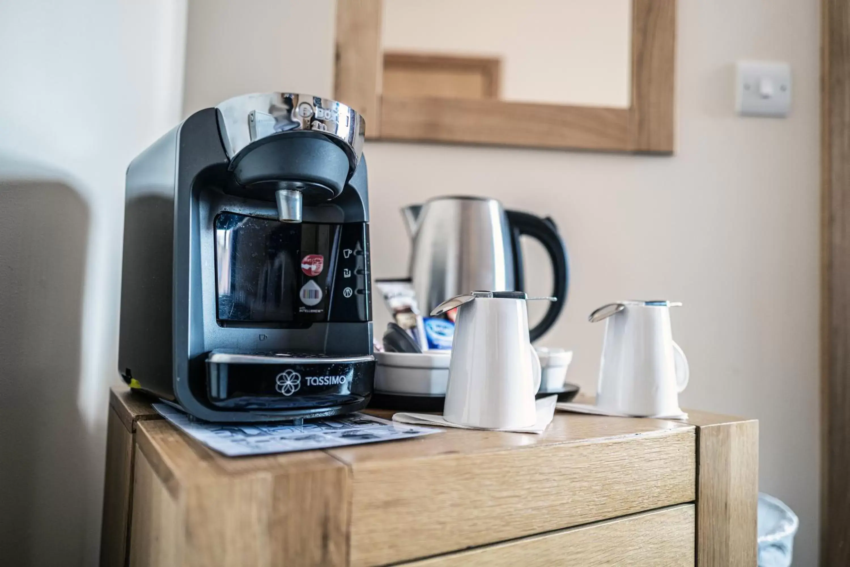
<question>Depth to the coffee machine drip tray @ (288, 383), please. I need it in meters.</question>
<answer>0.695 meters from the camera.</answer>
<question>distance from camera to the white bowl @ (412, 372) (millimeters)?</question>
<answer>About 826 millimeters from the camera.</answer>
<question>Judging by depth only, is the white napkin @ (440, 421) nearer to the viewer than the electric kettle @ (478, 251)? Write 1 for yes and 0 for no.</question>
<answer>1</answer>
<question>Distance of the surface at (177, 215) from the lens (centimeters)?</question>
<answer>The depth is 70.2 centimeters.</answer>
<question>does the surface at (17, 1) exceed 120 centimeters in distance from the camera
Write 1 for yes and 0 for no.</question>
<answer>0</answer>
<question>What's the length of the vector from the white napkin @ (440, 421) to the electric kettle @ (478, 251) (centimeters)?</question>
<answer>It's about 31.6 centimeters.</answer>
